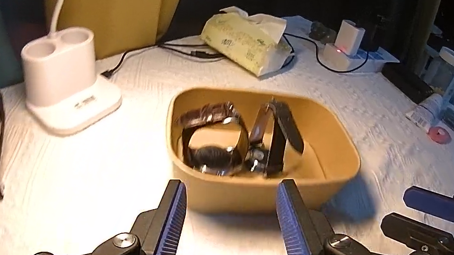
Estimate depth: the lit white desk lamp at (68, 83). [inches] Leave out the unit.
10.8
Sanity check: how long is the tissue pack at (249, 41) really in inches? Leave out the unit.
5.3
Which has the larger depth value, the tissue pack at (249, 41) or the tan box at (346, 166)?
tissue pack
